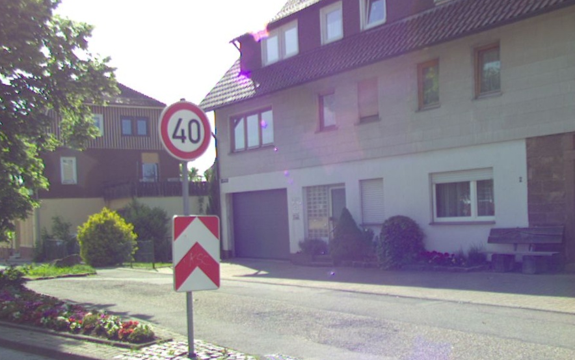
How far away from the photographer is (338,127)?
19.3m

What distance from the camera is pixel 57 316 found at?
9173 millimetres

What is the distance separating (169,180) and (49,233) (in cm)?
947

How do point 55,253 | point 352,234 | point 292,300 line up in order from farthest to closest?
point 55,253, point 352,234, point 292,300

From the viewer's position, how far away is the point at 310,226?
2057 cm

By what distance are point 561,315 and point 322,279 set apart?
7.88m

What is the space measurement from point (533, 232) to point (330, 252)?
6.25m

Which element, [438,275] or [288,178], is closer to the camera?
[438,275]

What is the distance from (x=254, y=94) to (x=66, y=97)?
7.80m

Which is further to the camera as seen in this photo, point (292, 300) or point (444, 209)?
point (444, 209)

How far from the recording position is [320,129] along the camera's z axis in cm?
2027

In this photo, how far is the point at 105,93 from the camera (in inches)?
647

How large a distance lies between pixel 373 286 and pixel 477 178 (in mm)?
3831

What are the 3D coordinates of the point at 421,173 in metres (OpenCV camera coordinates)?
(3.50, -0.15, 16.79)

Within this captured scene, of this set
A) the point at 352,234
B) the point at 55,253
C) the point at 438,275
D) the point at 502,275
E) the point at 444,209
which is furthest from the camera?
the point at 55,253

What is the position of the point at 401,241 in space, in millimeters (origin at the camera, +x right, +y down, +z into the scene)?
(2892, 1516, 16285)

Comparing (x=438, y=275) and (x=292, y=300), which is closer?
(x=292, y=300)

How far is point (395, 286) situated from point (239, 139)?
41.2 feet

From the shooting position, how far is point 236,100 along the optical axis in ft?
75.4

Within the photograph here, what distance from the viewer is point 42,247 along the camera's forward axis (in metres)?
38.1

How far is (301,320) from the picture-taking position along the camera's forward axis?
973 centimetres

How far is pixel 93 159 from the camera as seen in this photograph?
46176 millimetres

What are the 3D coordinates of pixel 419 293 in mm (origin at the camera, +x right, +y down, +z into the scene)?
(2547, 2115, 12316)
